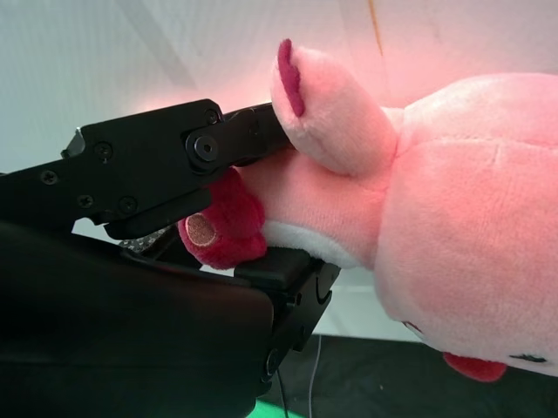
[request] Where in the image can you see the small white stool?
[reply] not in frame
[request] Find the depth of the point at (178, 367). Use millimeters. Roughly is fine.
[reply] 67 mm
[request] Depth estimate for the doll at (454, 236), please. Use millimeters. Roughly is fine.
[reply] 79 mm
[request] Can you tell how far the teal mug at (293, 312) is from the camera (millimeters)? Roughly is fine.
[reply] no teal mug visible
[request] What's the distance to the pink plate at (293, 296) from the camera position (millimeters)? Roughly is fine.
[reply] not in this picture
